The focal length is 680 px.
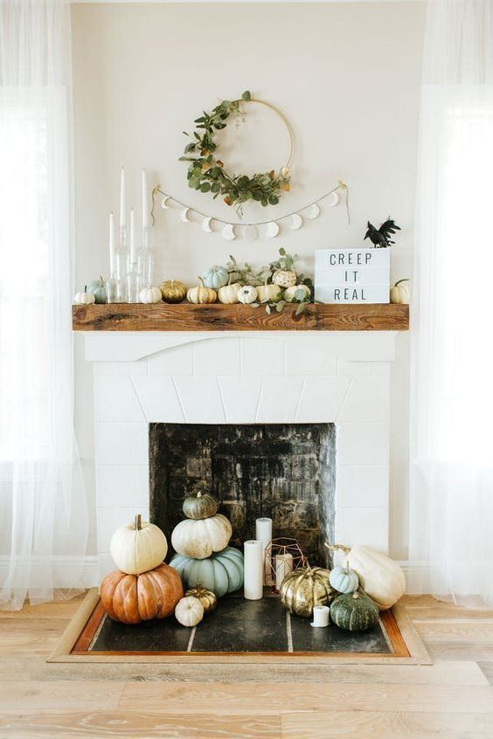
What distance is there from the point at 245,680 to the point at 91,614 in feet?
2.60

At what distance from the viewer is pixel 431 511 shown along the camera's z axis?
2920 mm

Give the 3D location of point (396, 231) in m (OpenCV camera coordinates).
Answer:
(0.64, -0.59, 2.91)

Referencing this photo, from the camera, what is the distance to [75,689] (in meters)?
2.25

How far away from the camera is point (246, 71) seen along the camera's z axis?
112 inches

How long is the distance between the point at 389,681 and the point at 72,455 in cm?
153

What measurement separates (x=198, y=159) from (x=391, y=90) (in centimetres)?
87

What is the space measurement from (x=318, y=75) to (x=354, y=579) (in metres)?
2.09

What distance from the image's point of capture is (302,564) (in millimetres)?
3090

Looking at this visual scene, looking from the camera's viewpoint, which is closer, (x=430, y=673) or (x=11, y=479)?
(x=430, y=673)

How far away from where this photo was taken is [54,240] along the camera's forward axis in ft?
9.27

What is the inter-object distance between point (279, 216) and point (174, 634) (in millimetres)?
1760

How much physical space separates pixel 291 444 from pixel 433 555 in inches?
30.9

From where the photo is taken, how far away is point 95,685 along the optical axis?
7.45ft

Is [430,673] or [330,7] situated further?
[330,7]

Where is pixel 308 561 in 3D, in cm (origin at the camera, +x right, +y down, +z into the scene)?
(29, 89, 314)

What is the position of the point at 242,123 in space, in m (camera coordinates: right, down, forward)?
(-0.02, -1.05, 2.88)

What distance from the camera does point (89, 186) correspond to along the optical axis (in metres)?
2.93

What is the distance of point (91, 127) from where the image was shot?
9.52 feet

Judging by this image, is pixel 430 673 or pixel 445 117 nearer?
pixel 430 673

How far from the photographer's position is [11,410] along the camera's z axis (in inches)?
114
